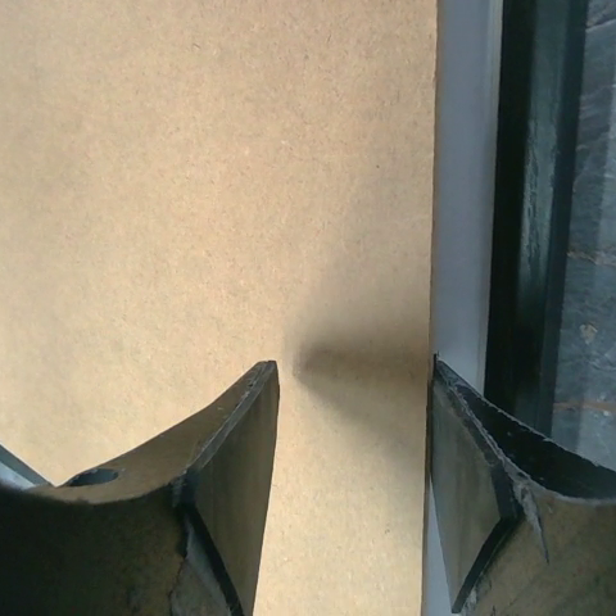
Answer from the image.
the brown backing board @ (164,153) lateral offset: 6 centimeters left
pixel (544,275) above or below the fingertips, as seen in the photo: above
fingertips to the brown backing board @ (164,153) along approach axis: 8 centimeters
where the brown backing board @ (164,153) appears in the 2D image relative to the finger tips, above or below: above
